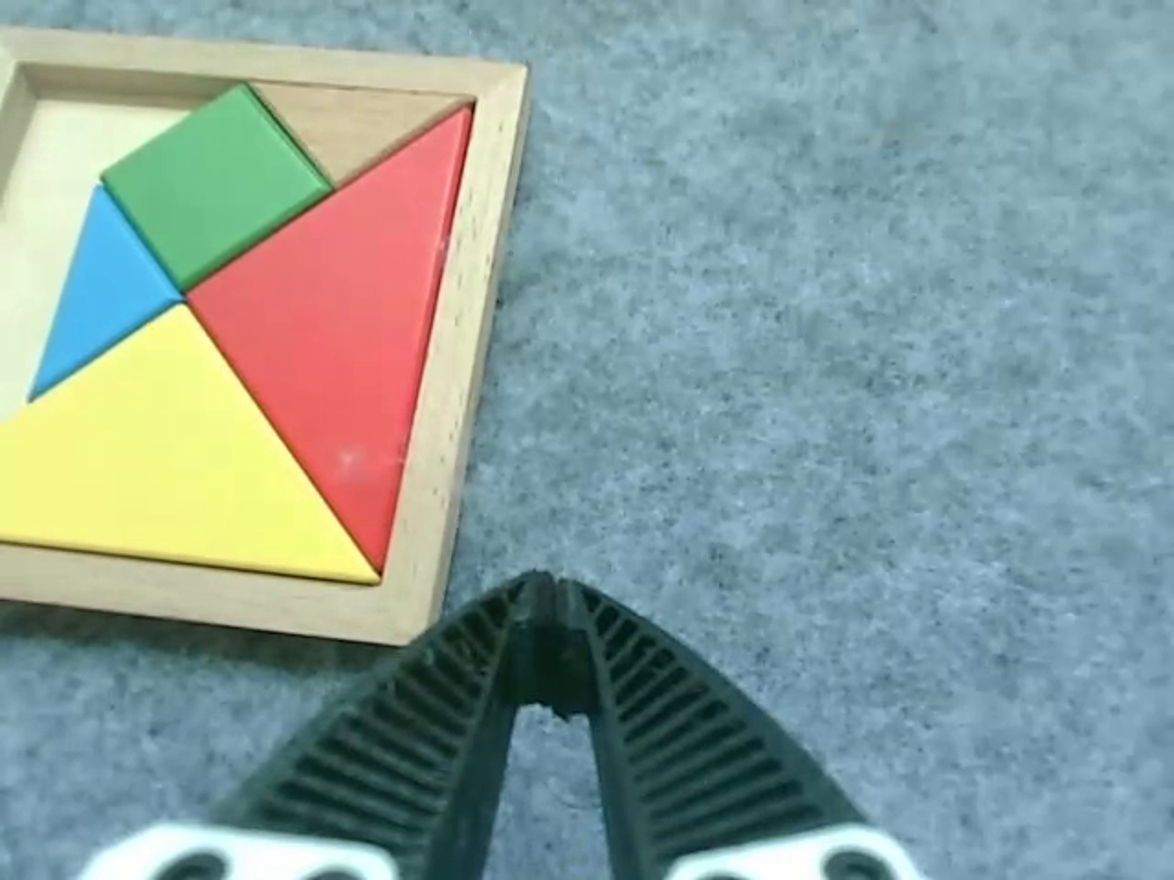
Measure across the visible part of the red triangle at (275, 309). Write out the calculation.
True size ≈ 4.6 cm
Edges: (190, 293), (426, 339)
Size in pixels = √((426 − 190)² + (339 − 293)²) = 240 px
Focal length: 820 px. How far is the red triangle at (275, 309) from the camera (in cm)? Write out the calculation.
Distance = focal length × true size ÷ size in pixels = 820 × 4.6 ÷ 240 = 15.7 cm
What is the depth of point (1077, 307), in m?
0.16
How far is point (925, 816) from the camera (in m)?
0.14
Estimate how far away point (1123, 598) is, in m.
0.15
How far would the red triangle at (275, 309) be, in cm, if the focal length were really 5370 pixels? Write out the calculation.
Distance = focal length × true size ÷ size in pixels = 5370 × 4.6 ÷ 240 = 102.9 cm
